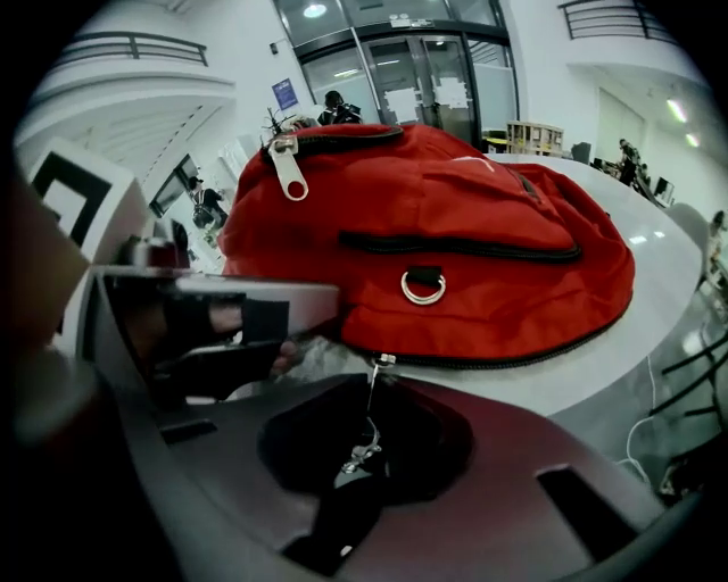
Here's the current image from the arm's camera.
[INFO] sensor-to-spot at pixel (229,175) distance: 1.96 meters
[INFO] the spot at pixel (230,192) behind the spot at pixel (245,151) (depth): 0.30 meters
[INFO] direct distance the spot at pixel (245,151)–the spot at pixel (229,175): 0.48 meters
